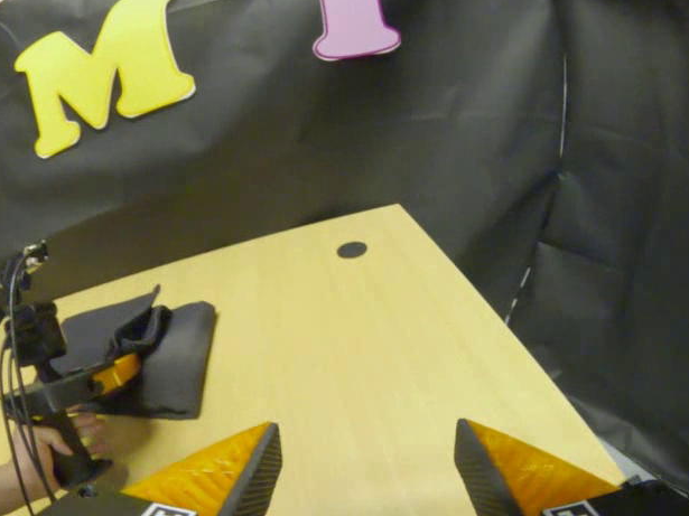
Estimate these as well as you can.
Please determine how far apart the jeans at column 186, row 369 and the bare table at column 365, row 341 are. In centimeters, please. approximately 25 cm
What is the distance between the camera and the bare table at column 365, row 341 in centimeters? approximately 44 cm
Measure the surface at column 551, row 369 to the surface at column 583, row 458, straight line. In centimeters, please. approximately 85 cm
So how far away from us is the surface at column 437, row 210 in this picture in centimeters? approximately 76 cm
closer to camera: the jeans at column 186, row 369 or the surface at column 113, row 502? the surface at column 113, row 502
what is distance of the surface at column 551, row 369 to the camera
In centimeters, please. approximately 93 cm
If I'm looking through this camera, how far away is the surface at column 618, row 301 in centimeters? approximately 69 cm
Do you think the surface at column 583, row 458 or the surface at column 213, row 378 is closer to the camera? the surface at column 583, row 458
